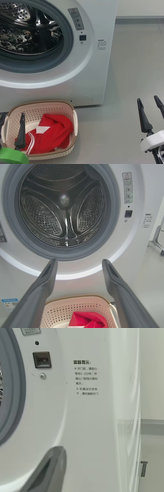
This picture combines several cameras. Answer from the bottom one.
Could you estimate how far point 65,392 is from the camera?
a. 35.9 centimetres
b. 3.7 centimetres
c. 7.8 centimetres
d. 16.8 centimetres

a.

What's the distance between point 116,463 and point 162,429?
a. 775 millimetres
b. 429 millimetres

a.

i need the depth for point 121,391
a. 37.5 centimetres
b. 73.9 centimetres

a.

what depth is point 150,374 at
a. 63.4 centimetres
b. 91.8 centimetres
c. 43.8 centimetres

b.

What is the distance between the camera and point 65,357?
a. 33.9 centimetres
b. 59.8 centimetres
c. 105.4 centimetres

a.

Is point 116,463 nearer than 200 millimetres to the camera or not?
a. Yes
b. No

b.

